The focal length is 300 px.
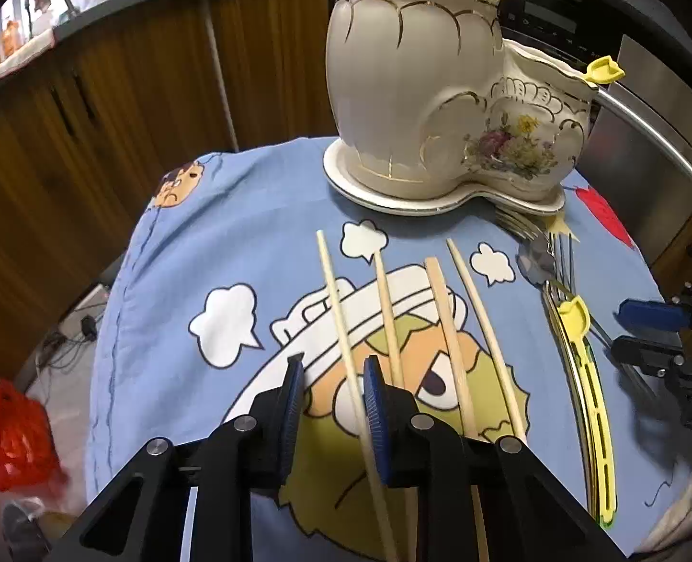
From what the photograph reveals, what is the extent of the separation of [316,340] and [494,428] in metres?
0.094

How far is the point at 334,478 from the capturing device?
0.328 ft

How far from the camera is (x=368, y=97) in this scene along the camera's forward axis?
0.115 m

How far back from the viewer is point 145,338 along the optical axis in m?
0.126

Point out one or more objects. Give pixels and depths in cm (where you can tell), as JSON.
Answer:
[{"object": "blue cartoon cloth", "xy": [238, 246], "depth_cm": 16.4}, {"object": "red bag", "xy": [0, 424]}]

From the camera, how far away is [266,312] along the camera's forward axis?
143 millimetres

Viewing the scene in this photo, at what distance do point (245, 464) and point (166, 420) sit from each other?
0.073 m

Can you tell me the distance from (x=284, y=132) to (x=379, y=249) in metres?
0.637

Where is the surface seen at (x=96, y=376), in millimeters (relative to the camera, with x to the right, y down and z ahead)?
(-137, 51, 113)

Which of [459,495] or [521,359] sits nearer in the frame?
[459,495]

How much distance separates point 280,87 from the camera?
22.06 inches

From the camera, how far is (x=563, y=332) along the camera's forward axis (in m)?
0.130

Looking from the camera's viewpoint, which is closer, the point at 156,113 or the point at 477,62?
the point at 477,62

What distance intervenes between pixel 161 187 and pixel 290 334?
183 mm

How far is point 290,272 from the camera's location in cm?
15.7

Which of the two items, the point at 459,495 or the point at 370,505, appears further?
the point at 370,505

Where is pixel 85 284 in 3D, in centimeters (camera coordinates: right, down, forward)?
(-76.8, -0.1, 62.0)

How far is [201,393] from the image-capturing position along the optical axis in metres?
0.117
